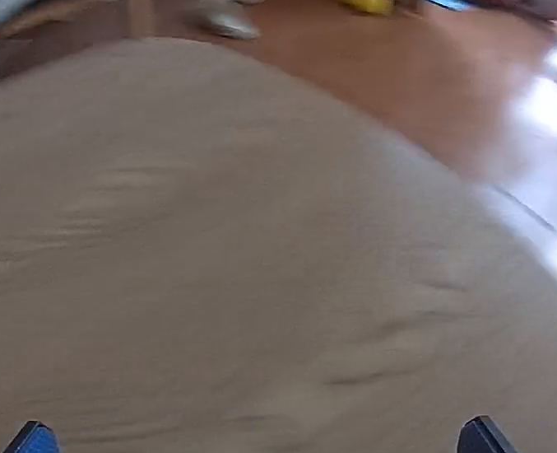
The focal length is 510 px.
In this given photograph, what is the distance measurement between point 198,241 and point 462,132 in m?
1.102

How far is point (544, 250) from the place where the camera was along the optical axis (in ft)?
3.077

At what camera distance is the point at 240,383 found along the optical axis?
0.689 feet

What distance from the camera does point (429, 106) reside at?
4.218ft

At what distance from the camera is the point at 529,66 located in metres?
1.627

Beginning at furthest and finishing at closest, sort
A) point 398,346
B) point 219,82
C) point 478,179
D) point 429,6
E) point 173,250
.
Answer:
point 429,6 → point 478,179 → point 219,82 → point 173,250 → point 398,346

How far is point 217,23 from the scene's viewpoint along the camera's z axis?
1475 millimetres

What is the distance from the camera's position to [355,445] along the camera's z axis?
0.635ft

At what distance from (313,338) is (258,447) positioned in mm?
59

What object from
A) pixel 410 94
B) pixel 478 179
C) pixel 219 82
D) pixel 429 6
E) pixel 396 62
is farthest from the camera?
pixel 429 6

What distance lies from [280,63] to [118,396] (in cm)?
128.2

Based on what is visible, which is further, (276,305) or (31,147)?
(31,147)

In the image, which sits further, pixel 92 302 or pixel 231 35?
pixel 231 35

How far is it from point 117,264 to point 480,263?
0.201 m

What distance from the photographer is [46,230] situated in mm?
264

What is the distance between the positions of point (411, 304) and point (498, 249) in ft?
0.258

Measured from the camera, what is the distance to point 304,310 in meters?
0.240

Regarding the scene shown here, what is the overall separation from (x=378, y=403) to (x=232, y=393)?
64 millimetres

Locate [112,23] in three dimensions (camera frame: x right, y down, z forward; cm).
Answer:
(-54.6, -69.6, 154.7)

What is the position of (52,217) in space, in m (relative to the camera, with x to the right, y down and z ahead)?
(-0.130, -0.007, 0.271)

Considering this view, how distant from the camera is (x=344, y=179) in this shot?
31.5 cm

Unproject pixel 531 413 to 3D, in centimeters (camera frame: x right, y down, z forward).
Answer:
(12.2, 8.6, 20.8)

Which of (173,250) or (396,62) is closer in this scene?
(173,250)
